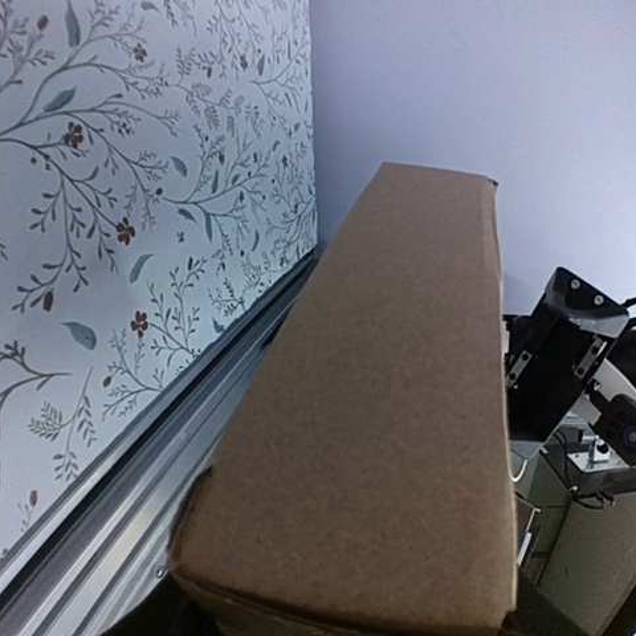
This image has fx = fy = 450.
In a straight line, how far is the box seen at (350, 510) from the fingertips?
about 1.3 in
